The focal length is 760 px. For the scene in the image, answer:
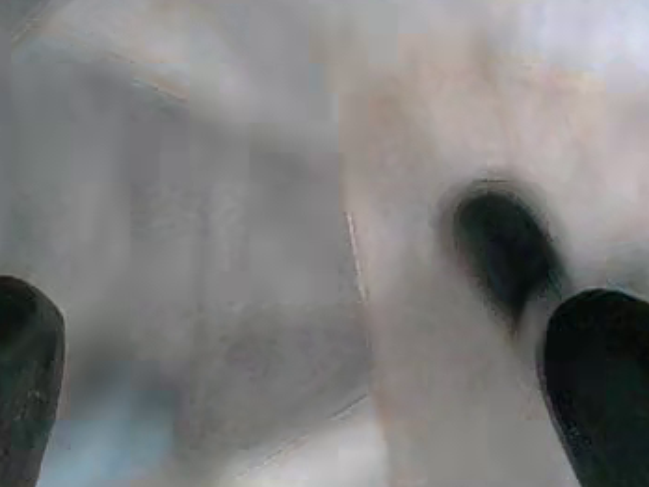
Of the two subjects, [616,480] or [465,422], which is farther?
[465,422]

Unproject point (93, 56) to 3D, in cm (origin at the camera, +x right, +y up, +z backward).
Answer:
(-21.4, 17.3, -69.2)

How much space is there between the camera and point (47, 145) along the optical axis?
27.59 inches

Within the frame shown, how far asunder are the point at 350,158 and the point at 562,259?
7.50 inches

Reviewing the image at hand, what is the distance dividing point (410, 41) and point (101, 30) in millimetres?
280

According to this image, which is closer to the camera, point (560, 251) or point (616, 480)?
point (616, 480)

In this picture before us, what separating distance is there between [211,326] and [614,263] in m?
0.34

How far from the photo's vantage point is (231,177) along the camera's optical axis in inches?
26.42

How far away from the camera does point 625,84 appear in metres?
0.62

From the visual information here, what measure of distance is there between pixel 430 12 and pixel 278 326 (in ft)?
0.96

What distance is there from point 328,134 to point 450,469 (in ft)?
0.99

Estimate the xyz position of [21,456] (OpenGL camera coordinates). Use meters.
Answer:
(-0.036, -0.025, -0.086)

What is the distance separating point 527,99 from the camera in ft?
2.08

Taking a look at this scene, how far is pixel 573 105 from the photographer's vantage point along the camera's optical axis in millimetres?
630

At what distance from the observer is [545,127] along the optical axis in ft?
2.08

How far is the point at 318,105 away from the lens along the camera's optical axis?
0.66 metres

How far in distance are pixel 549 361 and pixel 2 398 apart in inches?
2.76

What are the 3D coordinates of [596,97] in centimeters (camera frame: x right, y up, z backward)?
(21.3, 11.5, -62.8)

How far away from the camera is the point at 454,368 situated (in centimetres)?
64.1

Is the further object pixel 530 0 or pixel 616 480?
pixel 530 0

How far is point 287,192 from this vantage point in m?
0.66
